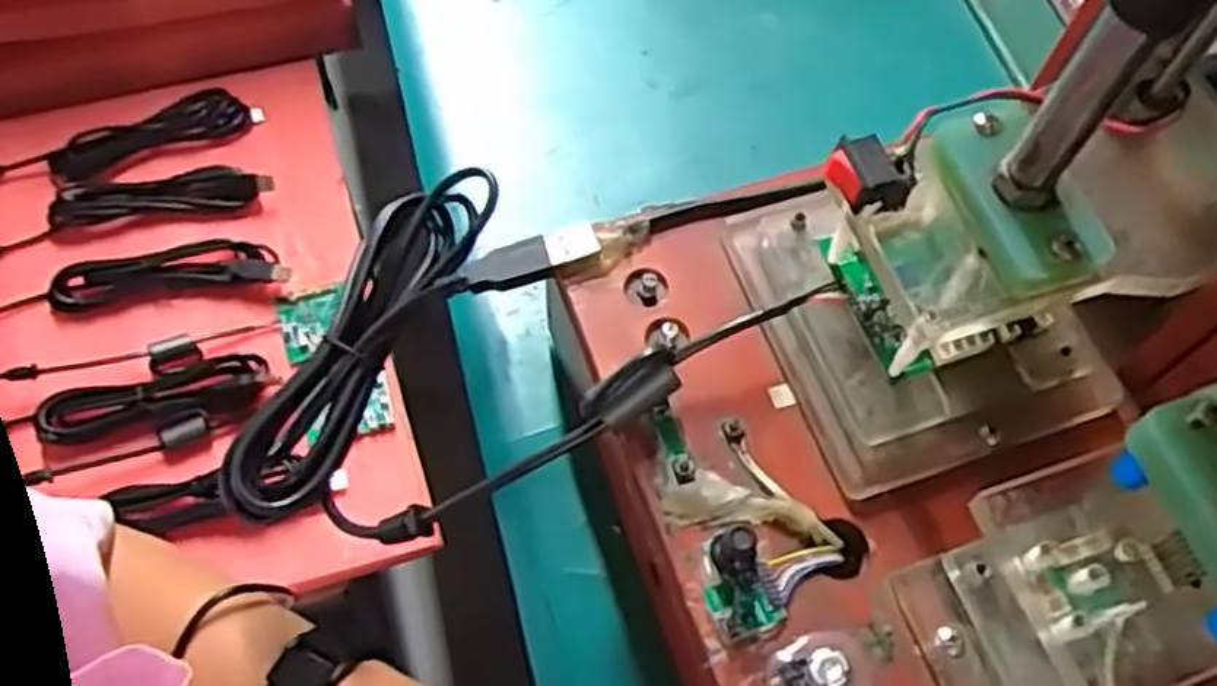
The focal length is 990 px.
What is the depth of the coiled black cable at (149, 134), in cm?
76.8
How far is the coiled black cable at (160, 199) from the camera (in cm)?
74.7
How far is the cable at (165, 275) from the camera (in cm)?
71.4
